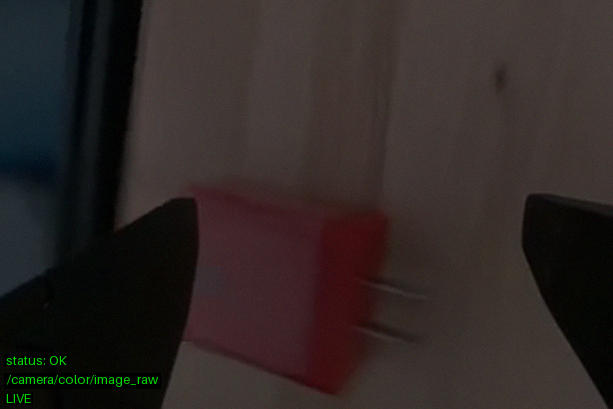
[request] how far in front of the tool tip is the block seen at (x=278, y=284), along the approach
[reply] ~0.040m.
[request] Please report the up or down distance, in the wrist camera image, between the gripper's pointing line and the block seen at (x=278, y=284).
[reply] Down by 0.041m.
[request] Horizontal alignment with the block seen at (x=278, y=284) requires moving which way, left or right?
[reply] Left.
